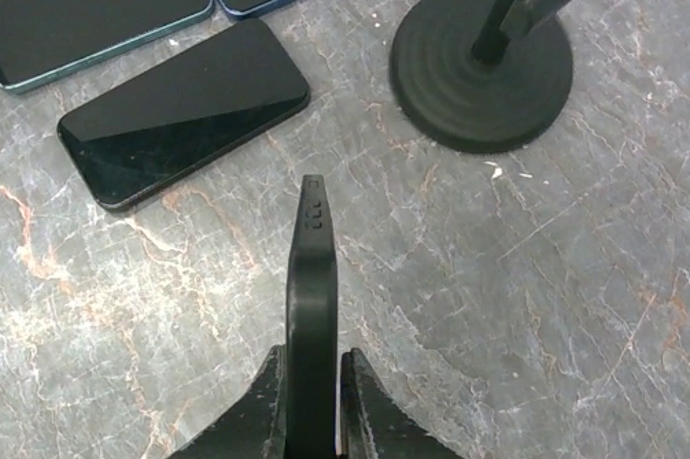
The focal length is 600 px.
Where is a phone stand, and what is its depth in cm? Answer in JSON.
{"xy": [482, 51], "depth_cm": 35.0}
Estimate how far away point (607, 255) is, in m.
0.351
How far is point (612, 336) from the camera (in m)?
0.341
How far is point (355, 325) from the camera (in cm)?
34.2
